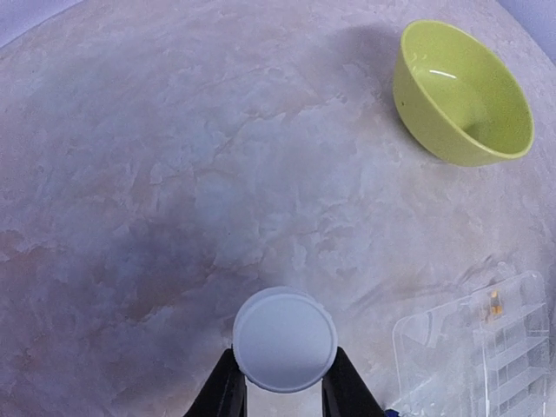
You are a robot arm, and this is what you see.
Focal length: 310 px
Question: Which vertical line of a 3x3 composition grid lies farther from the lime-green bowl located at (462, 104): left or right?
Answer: left

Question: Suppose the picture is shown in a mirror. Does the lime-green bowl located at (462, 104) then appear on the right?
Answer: no

